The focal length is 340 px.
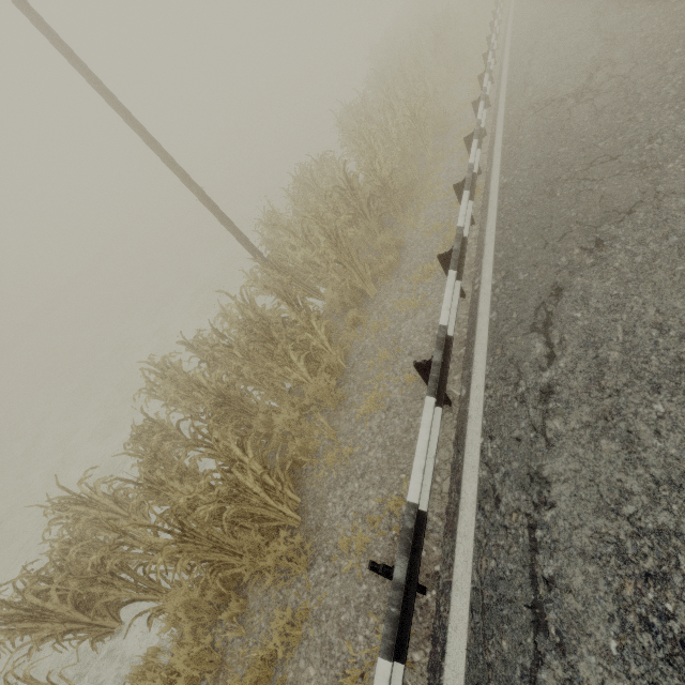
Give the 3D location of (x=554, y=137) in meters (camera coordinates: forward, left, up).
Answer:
(6.79, -4.21, 4.06)

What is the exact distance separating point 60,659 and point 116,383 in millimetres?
10292

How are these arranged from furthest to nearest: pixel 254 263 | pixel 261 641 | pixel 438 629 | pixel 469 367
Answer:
pixel 254 263, pixel 469 367, pixel 261 641, pixel 438 629

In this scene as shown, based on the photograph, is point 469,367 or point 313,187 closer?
point 469,367

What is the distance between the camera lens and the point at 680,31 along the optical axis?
6.69 meters

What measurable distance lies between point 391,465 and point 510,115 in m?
9.26

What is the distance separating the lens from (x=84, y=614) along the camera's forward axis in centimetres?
506

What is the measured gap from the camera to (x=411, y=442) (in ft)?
14.5

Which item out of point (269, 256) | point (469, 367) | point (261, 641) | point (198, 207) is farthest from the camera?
point (198, 207)

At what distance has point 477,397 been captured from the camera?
13.5 ft

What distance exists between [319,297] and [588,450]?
644cm

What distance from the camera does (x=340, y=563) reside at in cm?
390

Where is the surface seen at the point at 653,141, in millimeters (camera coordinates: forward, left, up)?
(5148, -4674, 3017)

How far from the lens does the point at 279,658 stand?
3.61 metres

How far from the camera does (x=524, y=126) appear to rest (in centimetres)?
781

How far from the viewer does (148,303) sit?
69.6ft

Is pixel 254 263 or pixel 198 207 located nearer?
pixel 254 263

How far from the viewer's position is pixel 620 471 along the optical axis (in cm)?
289

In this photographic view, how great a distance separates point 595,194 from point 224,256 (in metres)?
16.1

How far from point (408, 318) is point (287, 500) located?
348 cm
